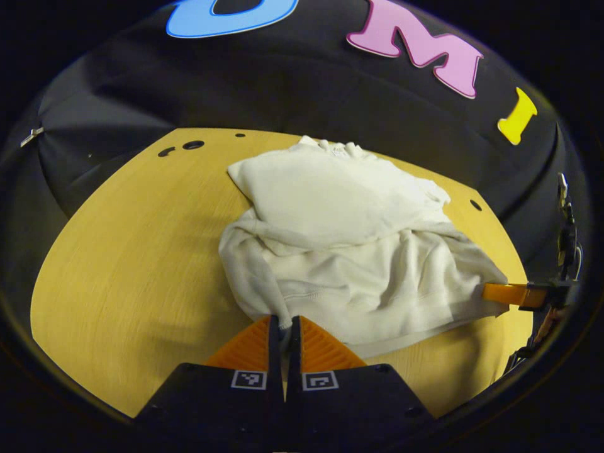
Operator: Of the two, the surface at [141, 299] and the surface at [253, 189], which one is farther back? Format: JSON
Robot: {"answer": "surface at [253, 189]"}
Operator: Calculate the distance from the surface at [253, 189] to the surface at [231, 109]. [m] Format: JSON
Robot: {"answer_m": 0.342}
Operator: Estimate the distance between the camera and the surface at [231, 109]. [m] Format: JSON
Robot: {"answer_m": 0.420}
Operator: Where along the depth axis is the surface at [198, 307], counting from the camera? [m] Format: JSON
Robot: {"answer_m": 0.168}
